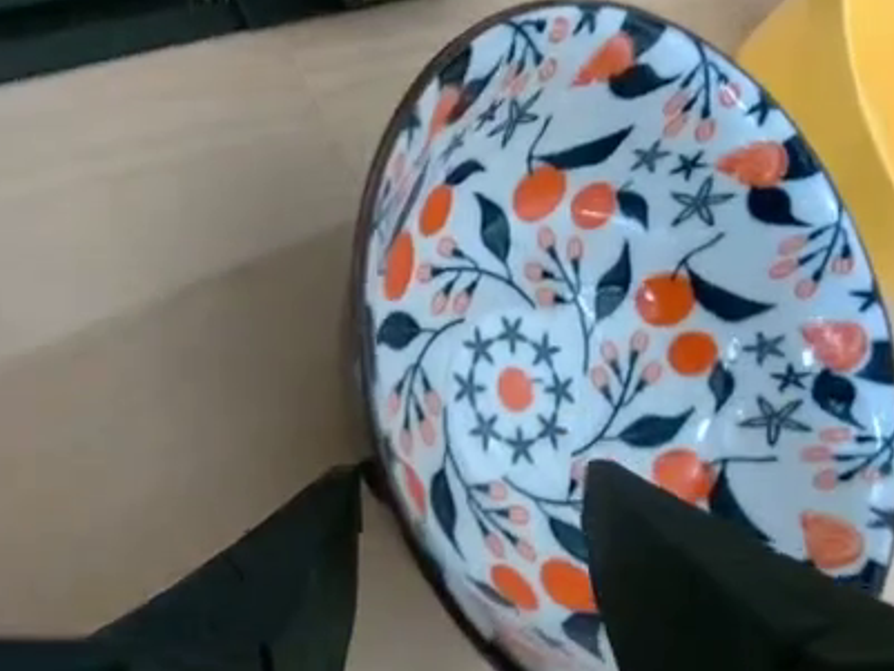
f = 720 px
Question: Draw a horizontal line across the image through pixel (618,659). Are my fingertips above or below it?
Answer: above

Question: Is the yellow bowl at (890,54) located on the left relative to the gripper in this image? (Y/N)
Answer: N

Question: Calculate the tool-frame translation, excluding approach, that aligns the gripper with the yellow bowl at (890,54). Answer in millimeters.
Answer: right 155 mm, up 70 mm

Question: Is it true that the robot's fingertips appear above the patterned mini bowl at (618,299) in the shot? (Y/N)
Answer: N

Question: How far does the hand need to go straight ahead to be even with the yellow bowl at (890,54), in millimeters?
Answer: 166 mm

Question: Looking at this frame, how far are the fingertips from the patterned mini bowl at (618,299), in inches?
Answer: 2.8 in

